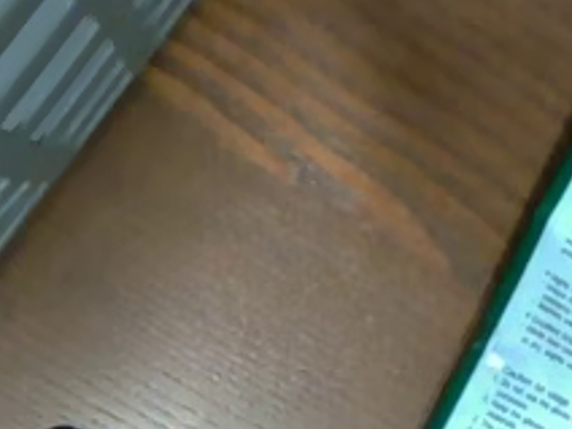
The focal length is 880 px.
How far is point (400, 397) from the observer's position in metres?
0.29

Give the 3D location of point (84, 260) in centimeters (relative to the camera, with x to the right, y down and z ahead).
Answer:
(-6.1, 1.4, 29.7)

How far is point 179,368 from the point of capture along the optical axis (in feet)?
0.96

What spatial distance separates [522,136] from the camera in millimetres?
294

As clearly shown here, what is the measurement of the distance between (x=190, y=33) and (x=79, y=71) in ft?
0.37

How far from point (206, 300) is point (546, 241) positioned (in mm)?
112

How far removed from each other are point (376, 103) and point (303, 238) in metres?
0.05

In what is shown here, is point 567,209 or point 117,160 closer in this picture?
point 567,209

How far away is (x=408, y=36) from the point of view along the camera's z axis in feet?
0.98

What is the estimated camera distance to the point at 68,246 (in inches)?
11.70

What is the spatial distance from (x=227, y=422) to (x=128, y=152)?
0.303 ft

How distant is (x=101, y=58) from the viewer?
0.20 metres

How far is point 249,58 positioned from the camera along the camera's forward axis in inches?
11.79

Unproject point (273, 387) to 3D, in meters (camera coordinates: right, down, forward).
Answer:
(-0.002, 0.055, 0.292)

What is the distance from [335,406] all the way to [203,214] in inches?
2.97

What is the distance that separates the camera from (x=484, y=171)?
11.58 inches

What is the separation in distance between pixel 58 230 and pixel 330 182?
87 millimetres

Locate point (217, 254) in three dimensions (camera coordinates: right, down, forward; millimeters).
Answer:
(-21, 13, 295)

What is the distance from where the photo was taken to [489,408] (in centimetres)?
27.6
